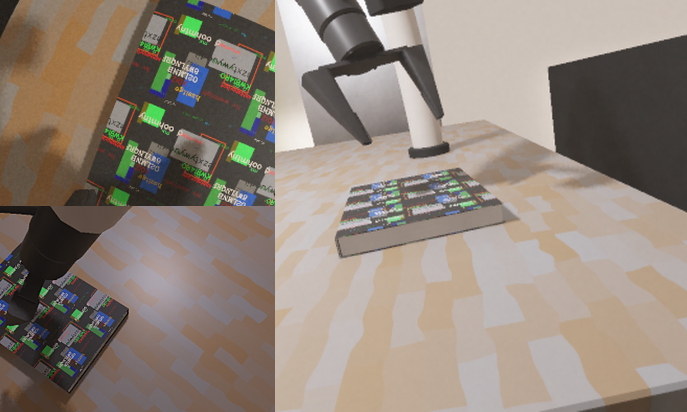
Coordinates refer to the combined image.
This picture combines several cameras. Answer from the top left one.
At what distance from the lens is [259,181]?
0.165 m

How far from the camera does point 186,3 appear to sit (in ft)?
0.591

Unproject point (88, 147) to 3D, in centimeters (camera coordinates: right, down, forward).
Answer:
(-4.3, 3.8, 21.8)

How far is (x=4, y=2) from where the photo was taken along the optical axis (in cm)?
51.8

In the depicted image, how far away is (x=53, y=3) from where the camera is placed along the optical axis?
22.9cm

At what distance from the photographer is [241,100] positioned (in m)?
0.170

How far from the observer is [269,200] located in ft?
0.535

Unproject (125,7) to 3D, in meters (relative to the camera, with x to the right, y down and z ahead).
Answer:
(-0.011, -0.081, 0.212)

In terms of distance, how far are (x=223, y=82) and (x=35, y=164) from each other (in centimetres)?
18.4

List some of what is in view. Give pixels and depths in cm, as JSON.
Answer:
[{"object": "book", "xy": [205, 146], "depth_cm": 17.6}]

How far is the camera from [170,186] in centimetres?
18.1

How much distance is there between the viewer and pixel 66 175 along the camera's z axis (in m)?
0.223
